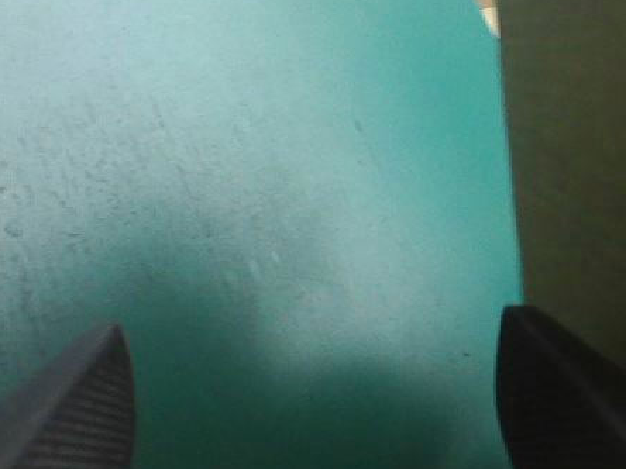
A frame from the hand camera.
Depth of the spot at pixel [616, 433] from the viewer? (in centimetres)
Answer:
8.2 centimetres.
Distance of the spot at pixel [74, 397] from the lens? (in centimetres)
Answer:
It's about 9.5 centimetres away.
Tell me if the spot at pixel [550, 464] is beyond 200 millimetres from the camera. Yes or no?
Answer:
no
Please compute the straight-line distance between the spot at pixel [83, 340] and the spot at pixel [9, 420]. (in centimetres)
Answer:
About 2.3 centimetres.
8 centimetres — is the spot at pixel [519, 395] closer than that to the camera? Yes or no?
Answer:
no
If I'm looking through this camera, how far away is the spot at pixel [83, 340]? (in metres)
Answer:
Somewhere near 0.109 metres.
